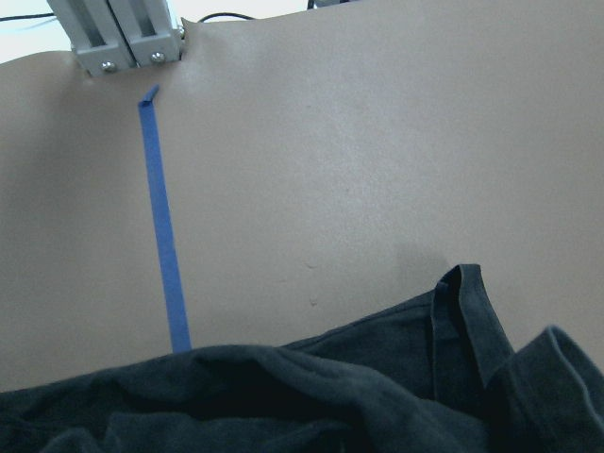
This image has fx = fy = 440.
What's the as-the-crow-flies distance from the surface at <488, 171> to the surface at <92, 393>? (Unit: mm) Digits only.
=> 257
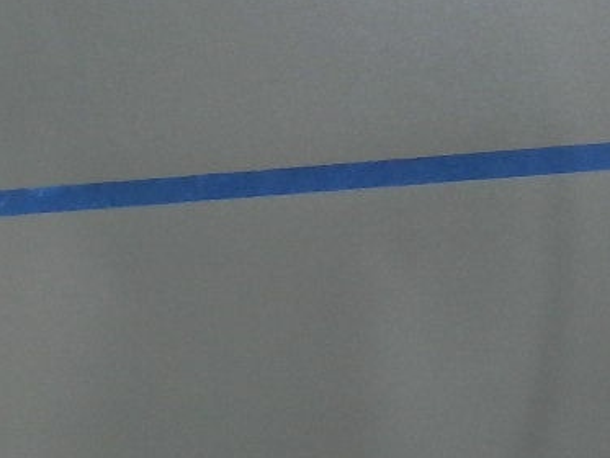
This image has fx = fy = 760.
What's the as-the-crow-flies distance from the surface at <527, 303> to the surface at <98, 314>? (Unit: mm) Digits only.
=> 158
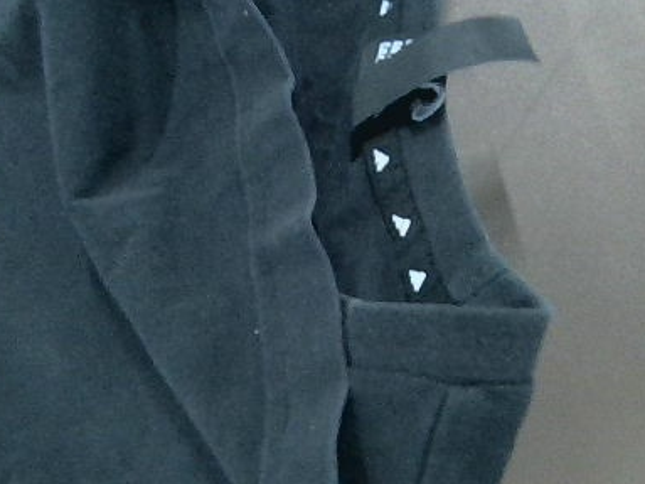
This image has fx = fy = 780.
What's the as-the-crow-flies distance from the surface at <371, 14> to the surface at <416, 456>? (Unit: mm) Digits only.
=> 142
